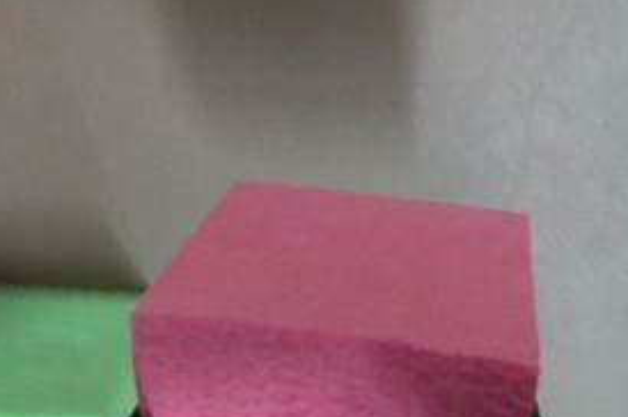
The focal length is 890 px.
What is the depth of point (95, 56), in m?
0.270
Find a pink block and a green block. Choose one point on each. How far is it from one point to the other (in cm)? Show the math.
Pink block: at (338, 347), depth ≈ 12.2 cm
Green block: at (28, 388), depth ≈ 25.9 cm
Offset across the image ≈ 11.2 cm
Depth offset = 25.9 - 12.2 = 13.7 cm
Total distance = sqrt(offset across the image^2 + depth offset^2) = sqrt(11.2^2 + 13.7^2) = 17.7 cm
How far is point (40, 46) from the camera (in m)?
0.270
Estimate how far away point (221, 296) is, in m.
0.130
